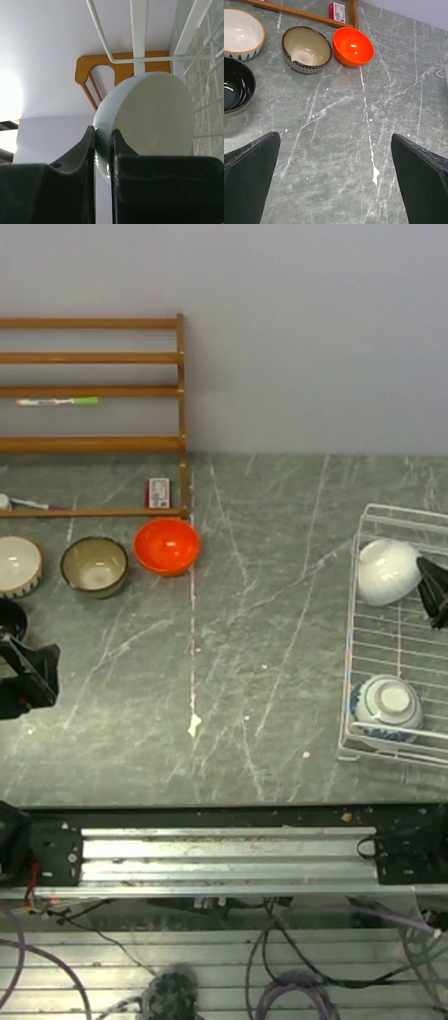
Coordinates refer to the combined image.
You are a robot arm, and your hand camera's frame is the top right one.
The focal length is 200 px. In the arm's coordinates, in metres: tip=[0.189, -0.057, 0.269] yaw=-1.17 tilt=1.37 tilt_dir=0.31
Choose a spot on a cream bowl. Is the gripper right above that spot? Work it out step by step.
Cream bowl: pixel (233, 32)
Where the gripper would land: (280, 185)
Gap right in the image ≈ -0.145 m
Gap up in the image ≈ 0.299 m
Image right, in the arm's axes = (cos(yaw), sin(yaw)) = (cos(-1.17), sin(-1.17)) = (0.390, -0.921)
Image up, in the arm's axes = (-sin(yaw), cos(yaw)) = (0.921, 0.390)
Move = gap right × image right + gap up × image up = -0.145 × (0.390, -0.921) + 0.299 × (0.921, 0.390) = (0.219, 0.250) m
Goal = tip + move = (0.189, -0.057) + (0.219, 0.250) = (0.408, 0.193) m
Distance to move = √(0.219² + 0.250²) = 0.332 m
Lined up (within 0.02 m)? 0.332 ≥ 0.02, so no
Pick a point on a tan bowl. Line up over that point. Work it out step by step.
Tan bowl: pixel (307, 48)
Where the gripper would land: (280, 185)
Gap right in the image ≈ 0.017 m
Gap up in the image ≈ 0.309 m
Image right, in the arm's axes = (cos(yaw), sin(yaw)) = (cos(-1.17), sin(-1.17)) = (0.390, -0.921)
Image up, in the arm's axes = (-sin(yaw), cos(yaw)) = (0.921, 0.390)
Move = gap right × image right + gap up × image up = 0.017 × (0.390, -0.921) + 0.309 × (0.921, 0.390) = (0.291, 0.105) m
Goal = tip + move = (0.189, -0.057) + (0.291, 0.105) = (0.480, 0.048) m
Distance to move = √(0.291² + 0.105²) = 0.309 m
Already lined up (within 0.02 m)? 0.309 ≥ 0.02, so no
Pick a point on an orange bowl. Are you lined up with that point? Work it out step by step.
Orange bowl: pixel (353, 46)
Where the gripper would land: (280, 185)
Gap right in the image ≈ 0.137 m
Gap up in the image ≈ 0.357 m
Image right, in the arm's axes = (cos(yaw), sin(yaw)) = (cos(-1.17), sin(-1.17)) = (0.390, -0.921)
Image up, in the arm's axes = (-sin(yaw), cos(yaw)) = (0.921, 0.390)
Move = gap right × image right + gap up × image up = 0.137 × (0.390, -0.921) + 0.357 × (0.921, 0.390) = (0.382, 0.013) m
Goal = tip + move = (0.189, -0.057) + (0.382, 0.013) = (0.571, -0.044) m
Distance to move = √(0.382² + 0.013²) = 0.382 m
Lined up (within 0.02 m)? 0.382 ≥ 0.02, so no
